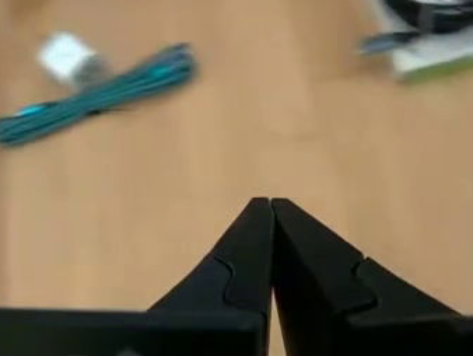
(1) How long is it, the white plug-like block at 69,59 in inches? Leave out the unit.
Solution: 2
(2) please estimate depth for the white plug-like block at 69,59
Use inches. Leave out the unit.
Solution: 13
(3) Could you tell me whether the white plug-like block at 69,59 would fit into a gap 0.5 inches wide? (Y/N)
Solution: N
